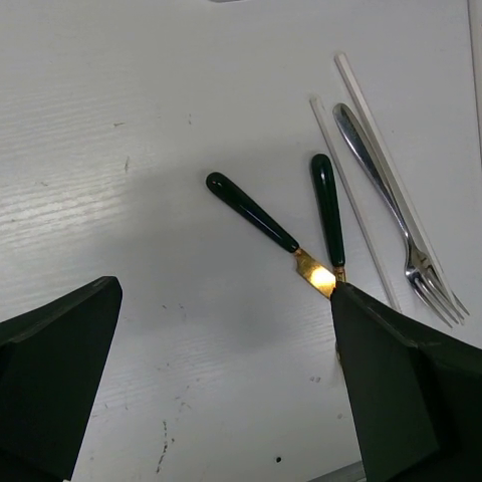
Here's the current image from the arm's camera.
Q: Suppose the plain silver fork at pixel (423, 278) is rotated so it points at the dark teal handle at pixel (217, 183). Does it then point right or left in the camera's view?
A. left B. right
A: A. left
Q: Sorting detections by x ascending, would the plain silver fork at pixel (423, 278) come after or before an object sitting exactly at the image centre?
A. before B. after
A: B. after
